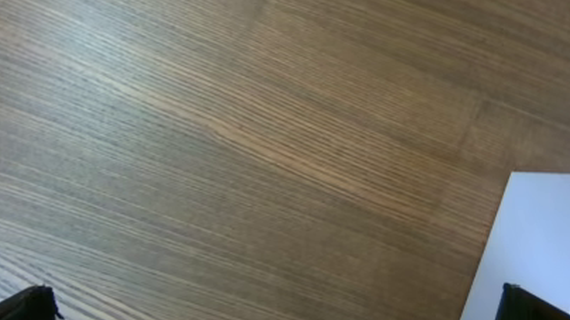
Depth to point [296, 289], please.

It's about 305 millimeters away.

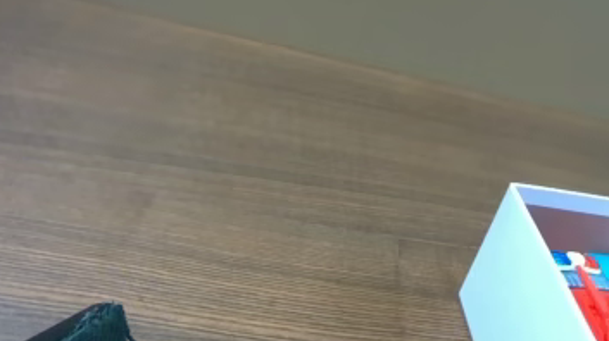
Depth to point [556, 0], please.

It's about 558 millimeters away.

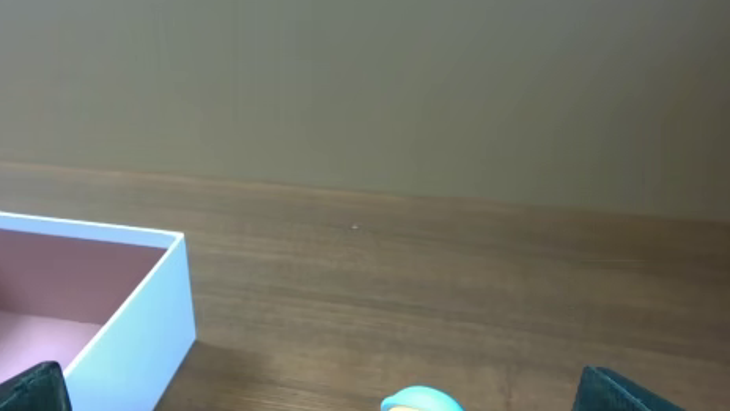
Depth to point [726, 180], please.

It's about 597 millimeters away.

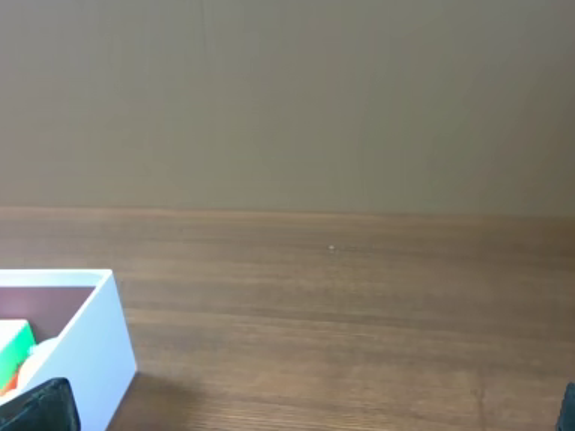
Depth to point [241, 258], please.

It's about 540 millimeters away.

